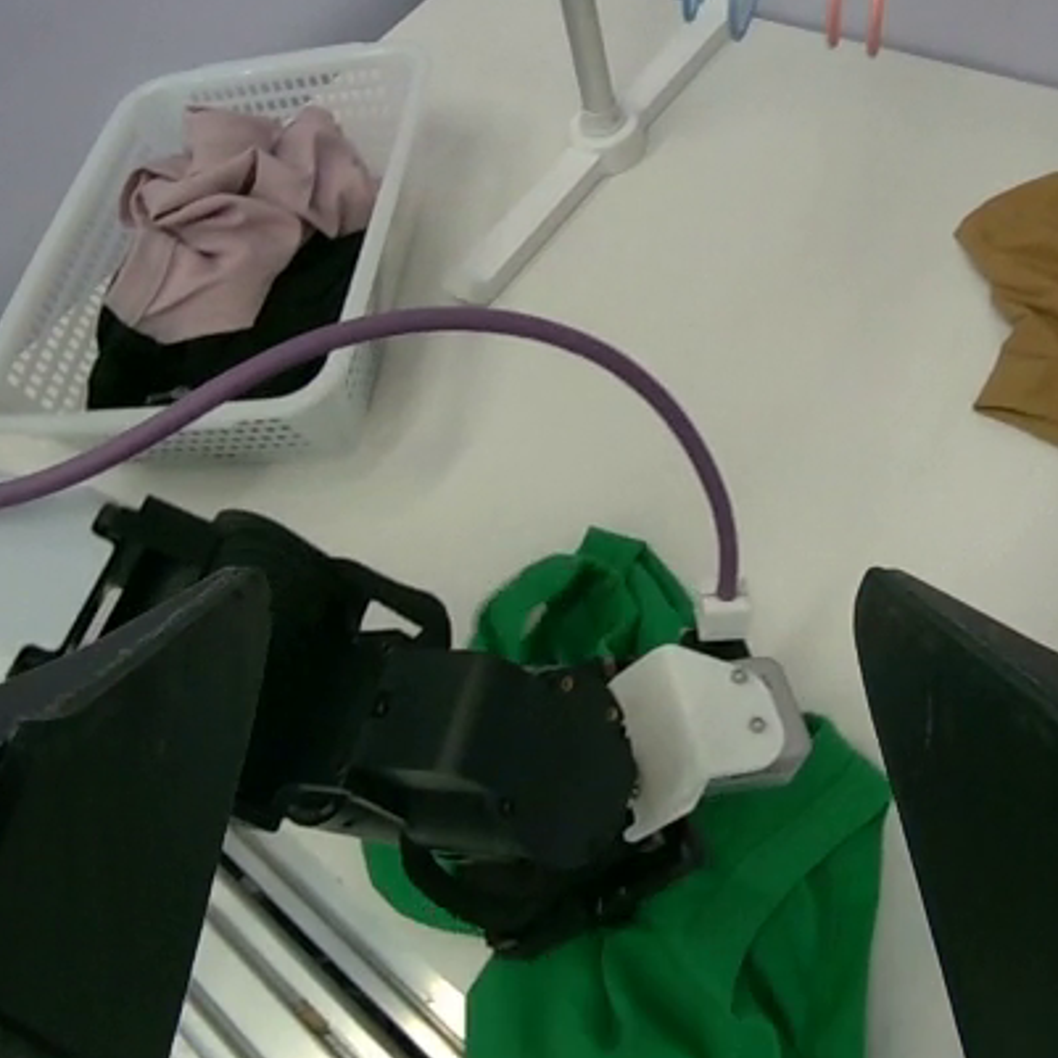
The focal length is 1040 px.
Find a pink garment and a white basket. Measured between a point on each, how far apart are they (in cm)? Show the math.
Pink garment: at (220, 212), depth ~ 66.4 cm
White basket: at (25, 389), depth ~ 68.8 cm
Offset across the image ~ 17.9 cm
Depth offset = 68.8 - 66.4 = 2.4 cm
Total distance = sqrt(offset across the image**2 + depth offset**2) = sqrt(17.9**2 + 2.4**2) = 18.1 cm
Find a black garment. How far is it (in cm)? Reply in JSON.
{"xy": [135, 370], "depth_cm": 69.8}
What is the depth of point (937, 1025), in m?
0.44
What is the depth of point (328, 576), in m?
0.33
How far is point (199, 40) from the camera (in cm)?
88.3
